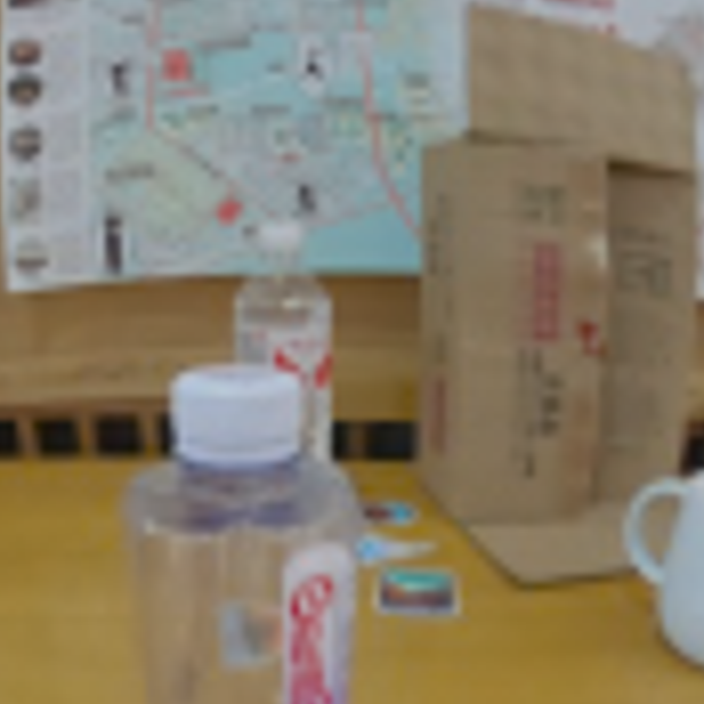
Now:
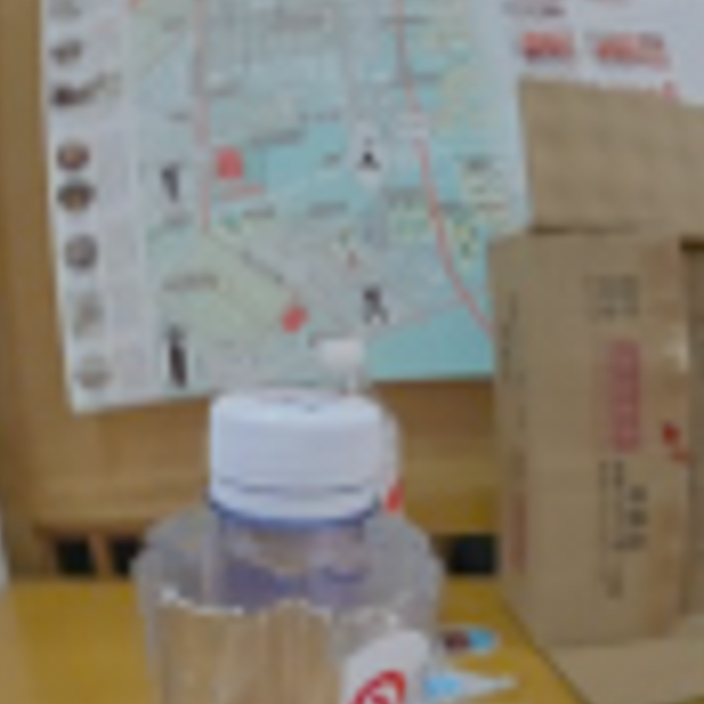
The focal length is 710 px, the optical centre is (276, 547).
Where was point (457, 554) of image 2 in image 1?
[377, 440]
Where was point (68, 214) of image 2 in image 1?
[16, 106]
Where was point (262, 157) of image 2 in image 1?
[210, 61]
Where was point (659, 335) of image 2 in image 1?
[581, 242]
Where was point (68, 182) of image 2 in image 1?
[19, 75]
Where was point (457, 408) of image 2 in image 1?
[384, 303]
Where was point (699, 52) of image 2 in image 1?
[645, 0]
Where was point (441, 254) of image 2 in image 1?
[375, 159]
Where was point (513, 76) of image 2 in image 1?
[461, 4]
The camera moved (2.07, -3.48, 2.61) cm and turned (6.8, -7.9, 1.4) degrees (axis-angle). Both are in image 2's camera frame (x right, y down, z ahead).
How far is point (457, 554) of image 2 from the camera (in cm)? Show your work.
In image 1: (377, 440)
Lens distortion: small
Without the rotation = (377, 440) rotated by (-6.8, 7.9, -1.4) degrees = (476, 520)
Shift in y = 520 - 554 = -34 px
Pixels from centre = 520 - 547 = -27 px
Depth = (focal length × move down - pixels from centre × move ahead) / shift = (710 × (-3.48) - (-27) × 2.61) / (-34) = (-2470.8 - (-70.47)) / (-34) = -2400.33 / (-34) = 70.6 cm
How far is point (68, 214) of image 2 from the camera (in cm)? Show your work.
In image 1: (16, 106)
Lens distortion: too large to triangulate
Depth ≈ 67.3 cm
